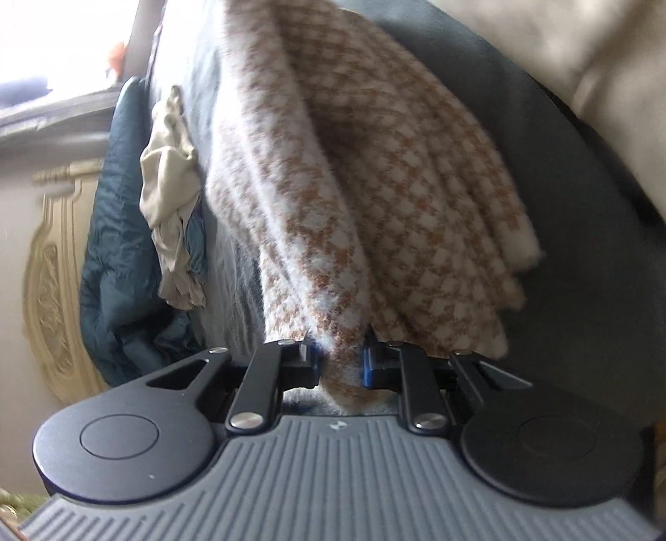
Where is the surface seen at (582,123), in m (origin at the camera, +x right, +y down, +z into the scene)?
(0.138, -0.075, 0.122)

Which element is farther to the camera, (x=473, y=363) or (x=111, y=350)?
(x=111, y=350)

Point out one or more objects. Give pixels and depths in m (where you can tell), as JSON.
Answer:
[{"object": "cream garment", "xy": [591, 62]}, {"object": "beige cloth", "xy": [170, 187], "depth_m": 0.591}, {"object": "dark blue quilt", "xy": [113, 233], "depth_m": 0.932}]

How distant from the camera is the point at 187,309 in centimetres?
88.4

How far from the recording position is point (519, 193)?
0.16m

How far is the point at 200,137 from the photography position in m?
0.57

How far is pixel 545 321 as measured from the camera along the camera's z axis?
6.26 inches

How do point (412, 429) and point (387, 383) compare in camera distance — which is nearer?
point (412, 429)

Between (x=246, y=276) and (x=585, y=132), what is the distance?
1.557 ft

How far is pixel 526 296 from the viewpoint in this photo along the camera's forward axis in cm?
16.6

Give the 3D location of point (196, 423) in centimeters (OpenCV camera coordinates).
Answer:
(-2.9, 3.5, 5.3)

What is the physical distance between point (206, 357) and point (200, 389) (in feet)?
0.06

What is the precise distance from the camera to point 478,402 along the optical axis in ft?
0.20

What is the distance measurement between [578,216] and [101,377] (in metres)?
1.61

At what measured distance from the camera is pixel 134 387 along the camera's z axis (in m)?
0.06

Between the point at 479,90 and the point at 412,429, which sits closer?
the point at 412,429

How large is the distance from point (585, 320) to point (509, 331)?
2.10 inches

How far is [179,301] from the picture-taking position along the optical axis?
2.789 ft
